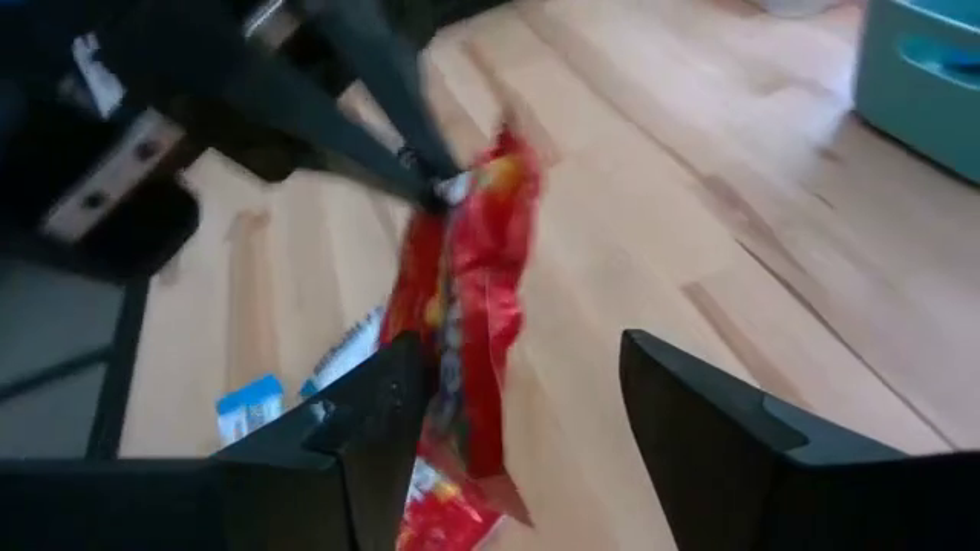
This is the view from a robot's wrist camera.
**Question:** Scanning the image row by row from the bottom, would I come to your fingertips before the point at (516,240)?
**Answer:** Yes.

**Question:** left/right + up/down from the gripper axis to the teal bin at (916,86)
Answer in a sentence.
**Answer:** Go 210mm right and 57mm up.

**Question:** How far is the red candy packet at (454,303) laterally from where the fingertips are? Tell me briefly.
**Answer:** About 17mm left.

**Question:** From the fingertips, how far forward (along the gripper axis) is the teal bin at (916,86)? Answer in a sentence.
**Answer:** I'd say 177mm.

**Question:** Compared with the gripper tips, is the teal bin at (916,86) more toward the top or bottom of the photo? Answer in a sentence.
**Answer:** The teal bin at (916,86) is nearer the top of the photo than the gripper tips.

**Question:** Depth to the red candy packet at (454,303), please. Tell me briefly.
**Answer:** Roughly 96mm.

